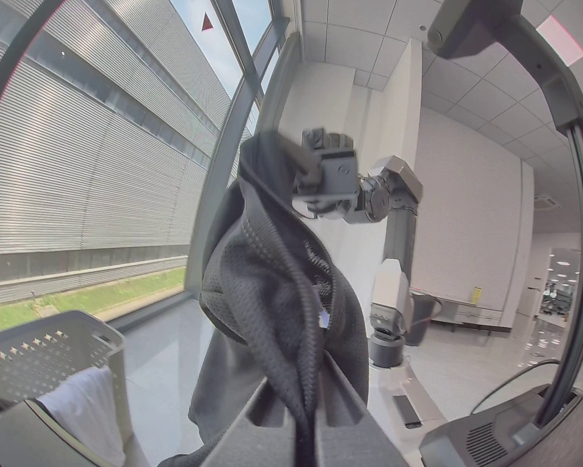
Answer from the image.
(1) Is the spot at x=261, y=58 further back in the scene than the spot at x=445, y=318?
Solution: no
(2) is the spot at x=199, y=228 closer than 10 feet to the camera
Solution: yes
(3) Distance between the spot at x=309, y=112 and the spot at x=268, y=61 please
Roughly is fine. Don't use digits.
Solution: two feet
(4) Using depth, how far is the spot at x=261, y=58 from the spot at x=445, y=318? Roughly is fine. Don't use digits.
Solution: twelve feet
